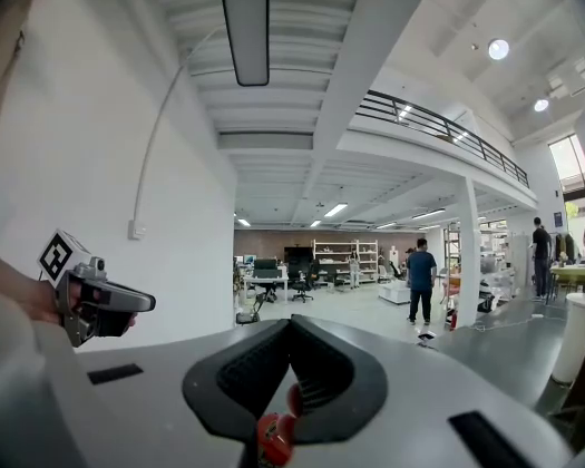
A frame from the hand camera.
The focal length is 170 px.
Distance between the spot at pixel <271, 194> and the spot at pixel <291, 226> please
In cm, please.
175.1cm.

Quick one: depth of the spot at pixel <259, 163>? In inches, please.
101.9in.

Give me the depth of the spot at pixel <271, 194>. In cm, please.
381.9cm.

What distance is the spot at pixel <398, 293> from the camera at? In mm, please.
4151mm.

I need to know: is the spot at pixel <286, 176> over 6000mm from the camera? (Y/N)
N.

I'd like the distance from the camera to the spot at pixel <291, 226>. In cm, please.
536.4cm.

